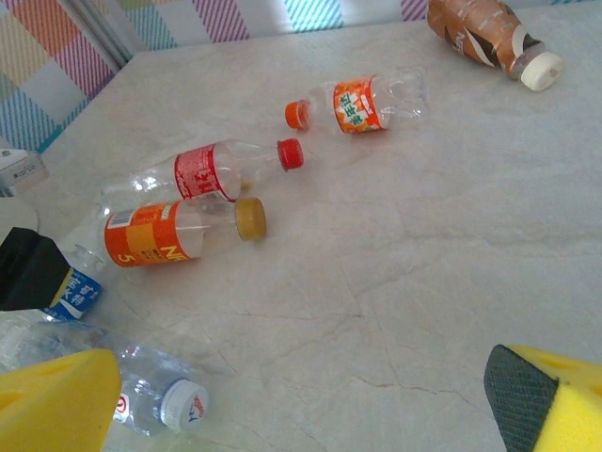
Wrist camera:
depth gap point (x=291, y=24) vs point (x=58, y=298) ... 11.3in.
point (x=573, y=166) depth (from camera) ... 11.9in.
proximity winner point (x=51, y=72) vs point (x=573, y=180) ... Point (x=573, y=180).
point (x=350, y=23) depth ... 21.6in.
distance camera to point (x=429, y=188) ... 13.2in.
3D distance between point (x=58, y=298) and point (x=51, y=72) ... 23.3in.
